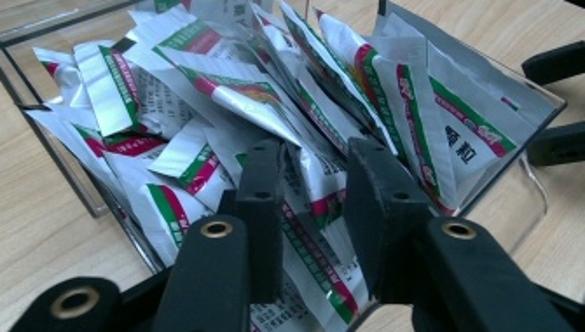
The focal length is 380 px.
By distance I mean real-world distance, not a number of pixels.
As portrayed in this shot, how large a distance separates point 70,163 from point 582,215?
27.6cm

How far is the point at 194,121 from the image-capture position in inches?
5.08

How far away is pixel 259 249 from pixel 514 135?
102 millimetres

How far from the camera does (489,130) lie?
0.14 metres

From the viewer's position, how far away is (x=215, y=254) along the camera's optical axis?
0.204 ft

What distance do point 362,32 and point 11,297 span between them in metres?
0.21

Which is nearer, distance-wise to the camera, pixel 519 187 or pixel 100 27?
pixel 100 27

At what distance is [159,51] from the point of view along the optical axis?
4.78 inches

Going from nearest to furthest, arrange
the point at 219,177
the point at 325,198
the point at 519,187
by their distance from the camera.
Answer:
1. the point at 325,198
2. the point at 219,177
3. the point at 519,187

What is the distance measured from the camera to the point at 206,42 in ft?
0.49

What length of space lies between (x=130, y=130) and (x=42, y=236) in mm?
114

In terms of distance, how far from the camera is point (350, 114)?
13.3 cm

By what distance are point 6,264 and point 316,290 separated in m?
0.17

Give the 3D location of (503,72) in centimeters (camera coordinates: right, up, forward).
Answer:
(7.7, 3.4, 13.9)

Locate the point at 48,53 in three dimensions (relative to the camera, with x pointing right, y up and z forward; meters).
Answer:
(-0.100, 0.046, 0.148)

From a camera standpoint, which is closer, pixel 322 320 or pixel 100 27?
pixel 322 320

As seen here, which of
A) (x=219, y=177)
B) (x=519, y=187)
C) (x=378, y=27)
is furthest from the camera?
(x=519, y=187)

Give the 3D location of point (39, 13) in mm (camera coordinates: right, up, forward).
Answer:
(-95, 57, 135)

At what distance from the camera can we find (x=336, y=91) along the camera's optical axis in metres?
0.13

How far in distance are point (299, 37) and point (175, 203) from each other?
3.02 inches

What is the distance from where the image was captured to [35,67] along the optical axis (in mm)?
142

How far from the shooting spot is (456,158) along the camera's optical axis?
15.3 cm

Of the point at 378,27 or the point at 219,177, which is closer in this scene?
the point at 219,177
